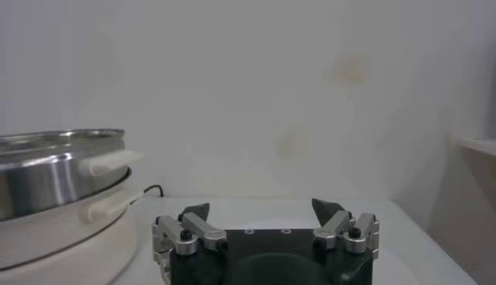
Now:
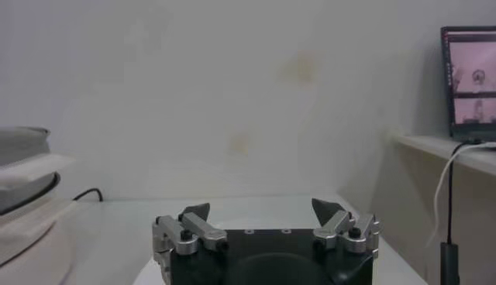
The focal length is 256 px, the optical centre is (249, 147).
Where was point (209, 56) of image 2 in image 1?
[260, 62]
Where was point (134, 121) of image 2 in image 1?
[191, 125]
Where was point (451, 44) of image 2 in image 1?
out of view
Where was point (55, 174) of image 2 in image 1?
[128, 167]
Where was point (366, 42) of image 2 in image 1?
[426, 38]
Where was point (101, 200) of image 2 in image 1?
[161, 196]
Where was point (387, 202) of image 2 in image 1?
[453, 213]
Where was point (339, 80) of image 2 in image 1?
[394, 80]
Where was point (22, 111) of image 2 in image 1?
[104, 116]
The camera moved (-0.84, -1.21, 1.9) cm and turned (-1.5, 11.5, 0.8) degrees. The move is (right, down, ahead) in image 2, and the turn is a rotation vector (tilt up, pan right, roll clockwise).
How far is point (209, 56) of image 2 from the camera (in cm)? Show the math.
Same point in image 1: (260, 62)
Lens distortion: small
With the camera's turn undone = (260, 62) rotated by (1.5, -11.5, -0.8) degrees = (207, 54)
Shift in x = 207 − 209 = -2 px, too small to triangulate
Depth by eye ≈ 57.5 cm
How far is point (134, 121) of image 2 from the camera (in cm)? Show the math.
Same point in image 1: (191, 125)
Lens distortion: small
With the camera's turn undone = (191, 125) rotated by (1.5, -11.5, -0.8) degrees = (133, 118)
Shift in y = 118 − 121 = -3 px, too small to triangulate
Depth by eye ≈ 59.6 cm
